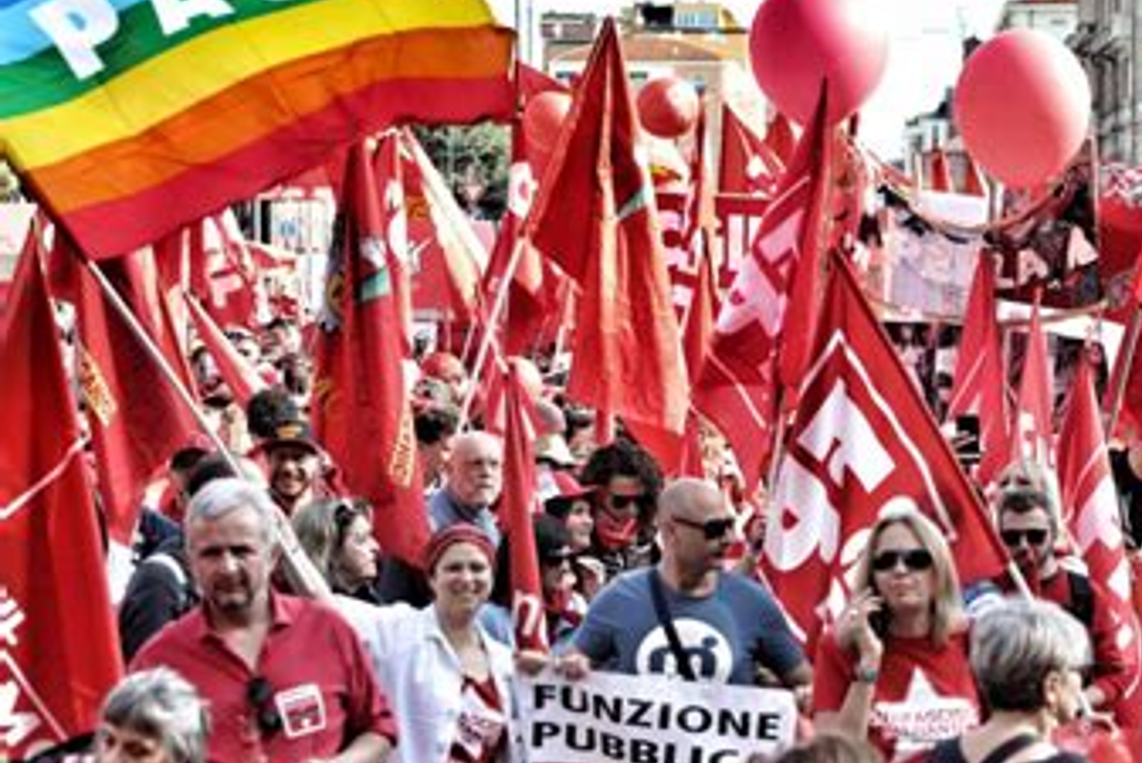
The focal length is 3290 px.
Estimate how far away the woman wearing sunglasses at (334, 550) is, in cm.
896.9
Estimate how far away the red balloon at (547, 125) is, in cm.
1788.3
